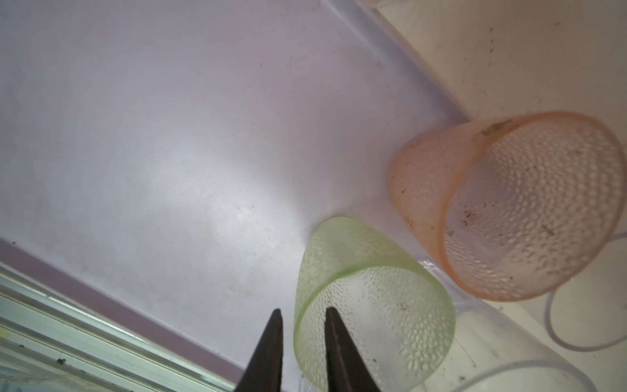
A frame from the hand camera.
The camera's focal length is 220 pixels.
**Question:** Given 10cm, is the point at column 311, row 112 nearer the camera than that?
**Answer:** no

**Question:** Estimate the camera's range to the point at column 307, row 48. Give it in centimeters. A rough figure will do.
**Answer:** 14

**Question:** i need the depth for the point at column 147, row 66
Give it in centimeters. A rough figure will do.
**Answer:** 14

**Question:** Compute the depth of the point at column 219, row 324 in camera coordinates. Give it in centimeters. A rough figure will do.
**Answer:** 19

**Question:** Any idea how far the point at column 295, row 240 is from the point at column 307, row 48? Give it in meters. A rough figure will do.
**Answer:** 0.12

